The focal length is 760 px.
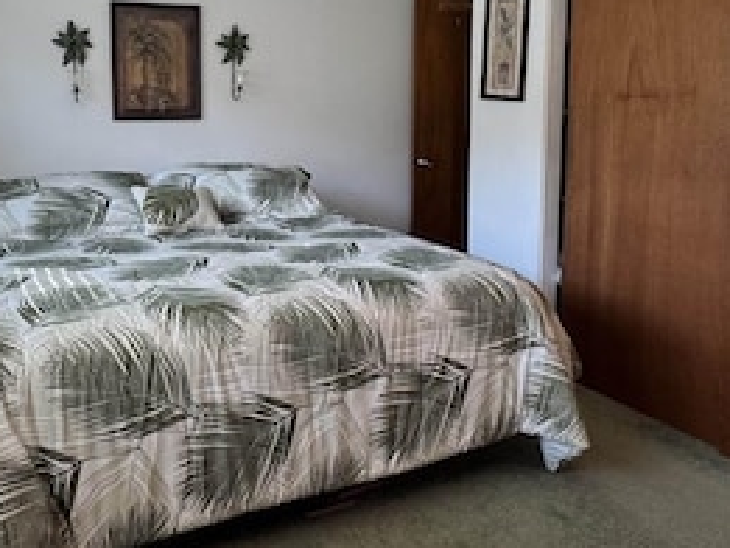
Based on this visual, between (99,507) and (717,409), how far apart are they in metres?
2.15

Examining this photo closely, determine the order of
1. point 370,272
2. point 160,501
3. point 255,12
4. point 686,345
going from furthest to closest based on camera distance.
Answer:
point 255,12
point 686,345
point 370,272
point 160,501

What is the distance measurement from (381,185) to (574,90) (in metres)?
1.52

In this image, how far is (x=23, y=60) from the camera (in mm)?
3629

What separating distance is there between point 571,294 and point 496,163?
67 centimetres

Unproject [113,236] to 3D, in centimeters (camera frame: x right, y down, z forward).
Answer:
(-107, -17, 311)

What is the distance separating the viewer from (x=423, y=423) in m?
2.49

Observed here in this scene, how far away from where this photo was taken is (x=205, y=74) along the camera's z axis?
3.98 meters

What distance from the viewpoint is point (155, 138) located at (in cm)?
396

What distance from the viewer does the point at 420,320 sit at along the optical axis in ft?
7.98

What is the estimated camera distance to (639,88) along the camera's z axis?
3.00m

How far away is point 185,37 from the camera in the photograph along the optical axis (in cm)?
389

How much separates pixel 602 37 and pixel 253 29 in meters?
1.87

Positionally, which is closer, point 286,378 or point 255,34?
point 286,378

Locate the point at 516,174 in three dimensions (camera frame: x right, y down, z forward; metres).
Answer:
(0.66, -0.47, 3.48)

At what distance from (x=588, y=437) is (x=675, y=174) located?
40.0 inches

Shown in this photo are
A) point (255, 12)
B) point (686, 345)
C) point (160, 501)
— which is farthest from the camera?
point (255, 12)

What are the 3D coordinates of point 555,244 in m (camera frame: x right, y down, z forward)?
(0.81, -0.15, 3.46)

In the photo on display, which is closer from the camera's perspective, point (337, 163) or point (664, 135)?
point (664, 135)

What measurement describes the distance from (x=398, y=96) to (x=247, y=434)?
109 inches

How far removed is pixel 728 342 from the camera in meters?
2.87

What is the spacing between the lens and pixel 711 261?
290 centimetres

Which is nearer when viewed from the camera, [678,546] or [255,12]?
[678,546]
